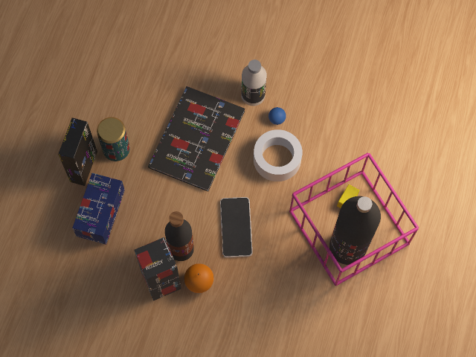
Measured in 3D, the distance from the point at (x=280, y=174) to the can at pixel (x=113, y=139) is 0.40 metres.
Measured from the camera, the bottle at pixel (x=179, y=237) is 2.16 metres away.
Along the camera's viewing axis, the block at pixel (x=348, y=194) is 2.34 metres out.
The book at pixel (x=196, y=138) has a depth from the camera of 2.40 metres.
